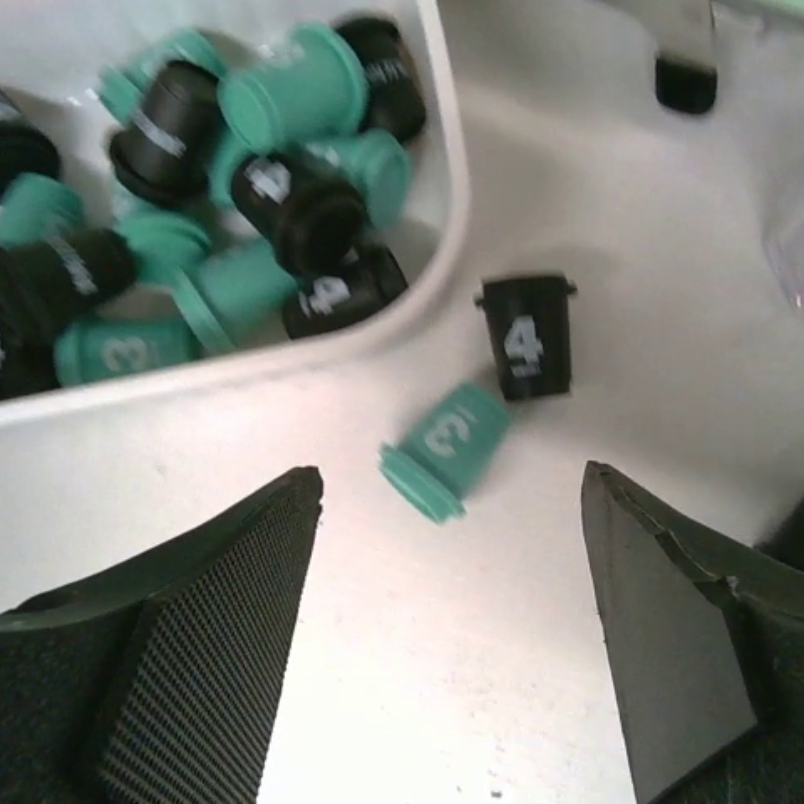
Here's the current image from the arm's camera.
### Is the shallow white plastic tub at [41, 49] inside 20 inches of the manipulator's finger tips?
yes

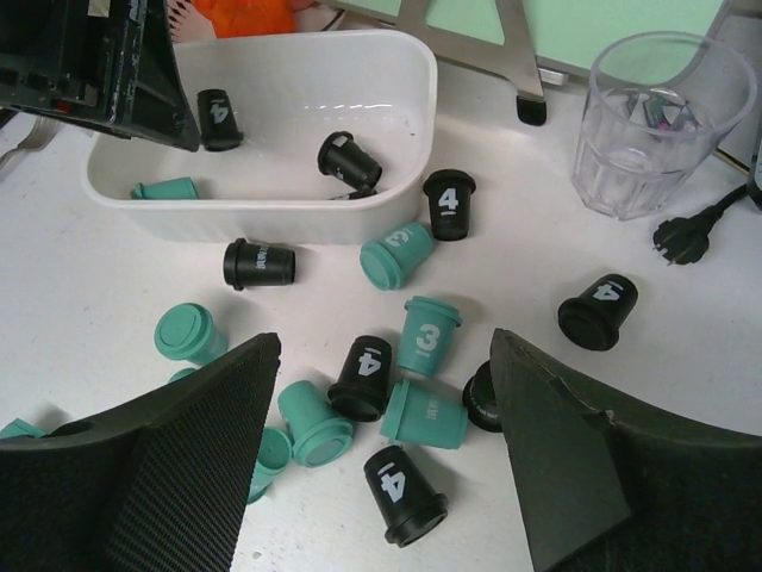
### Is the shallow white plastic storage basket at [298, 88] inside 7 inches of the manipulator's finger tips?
no

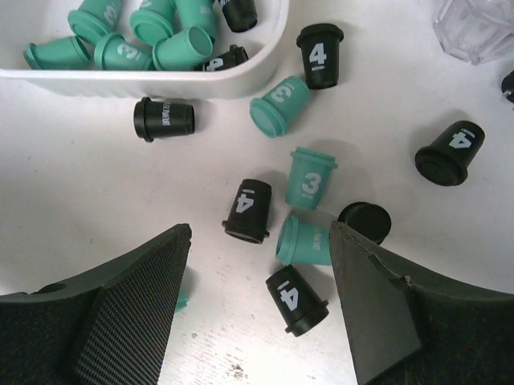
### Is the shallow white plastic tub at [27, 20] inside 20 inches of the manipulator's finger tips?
yes

